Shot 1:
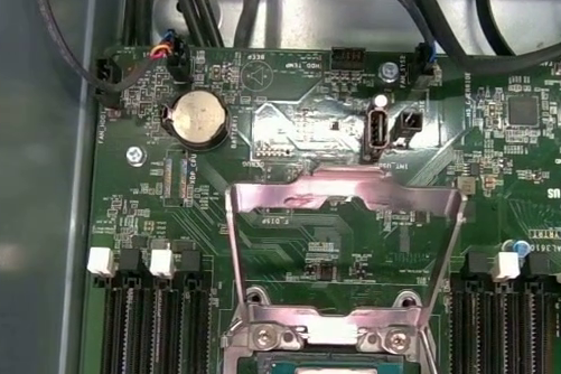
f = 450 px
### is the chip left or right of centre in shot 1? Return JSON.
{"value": "right"}

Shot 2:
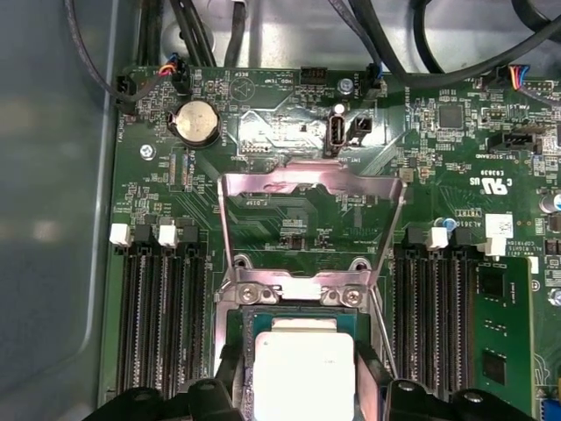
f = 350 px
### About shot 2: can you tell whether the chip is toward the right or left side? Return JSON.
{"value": "right"}

